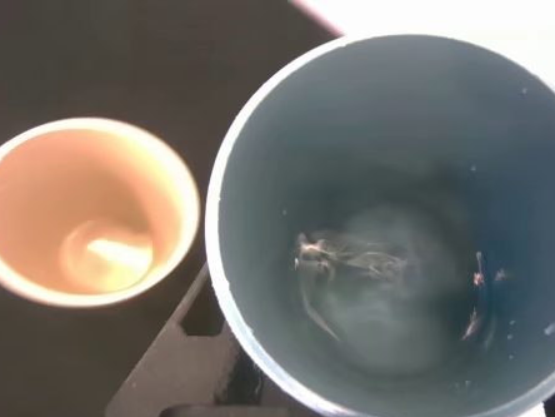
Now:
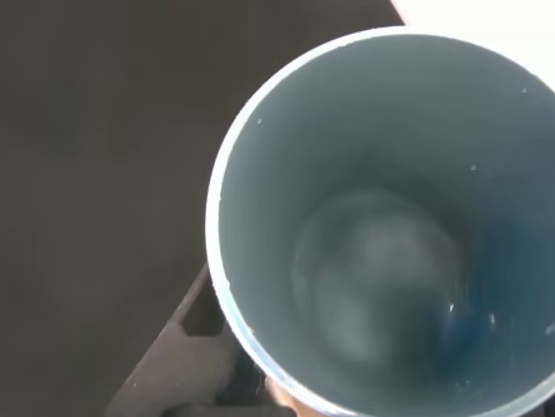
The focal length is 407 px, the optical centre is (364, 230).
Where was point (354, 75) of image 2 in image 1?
moved
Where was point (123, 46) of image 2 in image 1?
out of view
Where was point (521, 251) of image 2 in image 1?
on the gripper
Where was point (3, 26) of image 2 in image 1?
out of view
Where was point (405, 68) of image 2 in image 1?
moved
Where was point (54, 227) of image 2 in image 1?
out of view
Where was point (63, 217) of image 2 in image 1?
out of view
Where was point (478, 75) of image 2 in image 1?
on the gripper
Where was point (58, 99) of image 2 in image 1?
out of view
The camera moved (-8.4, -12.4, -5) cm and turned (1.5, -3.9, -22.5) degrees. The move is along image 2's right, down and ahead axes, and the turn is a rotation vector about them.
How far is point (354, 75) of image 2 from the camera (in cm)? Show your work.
Match in image 1: it moved, so can't triangulate
Estimated depth ≈ 8.4 cm
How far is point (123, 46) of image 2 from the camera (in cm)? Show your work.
Match in image 1: out of view, so can't triangulate
Estimated depth ≈ 26.9 cm
